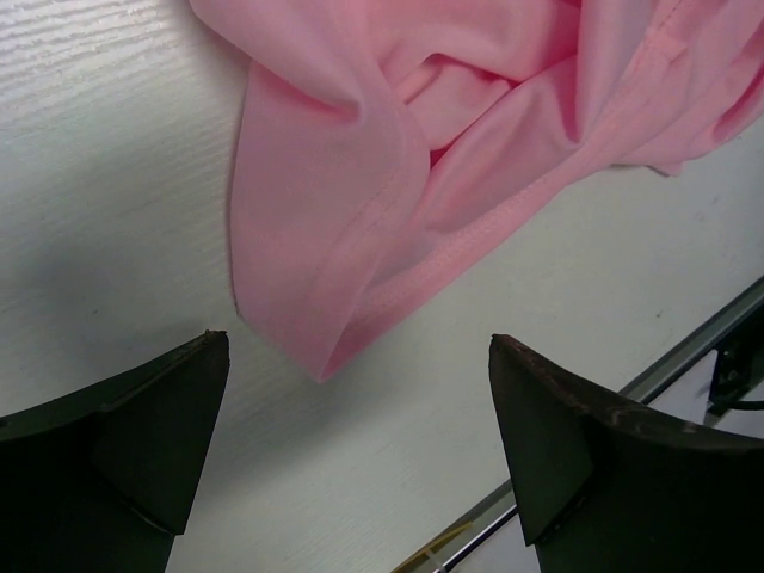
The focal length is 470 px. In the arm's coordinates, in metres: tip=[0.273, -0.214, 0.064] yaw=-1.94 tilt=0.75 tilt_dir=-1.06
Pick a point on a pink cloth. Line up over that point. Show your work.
Pink cloth: at (412, 128)
Spot straight below the gripper: (314, 310)
Gap right in the picture: about 0.030 m
Gap up in the picture: about 0.065 m
Picture right, in the arm's axes = (cos(yaw), sin(yaw)) = (cos(-1.94), sin(-1.94)) = (-0.361, -0.933)
Picture up, in the arm's axes = (-sin(yaw), cos(yaw)) = (0.933, -0.361)
Move = gap right * picture right + gap up * picture up = 0.030 * (-0.361, -0.933) + 0.065 * (0.933, -0.361) = (0.050, -0.051) m
New position = tip + move = (0.273, -0.214) + (0.050, -0.051) = (0.323, -0.265) m
Distance to move = sqrt(0.050^2 + (-0.051)^2) = 0.071 m
Lined up before the move (within 0.02 m)? 0.071 >= 0.02, so no
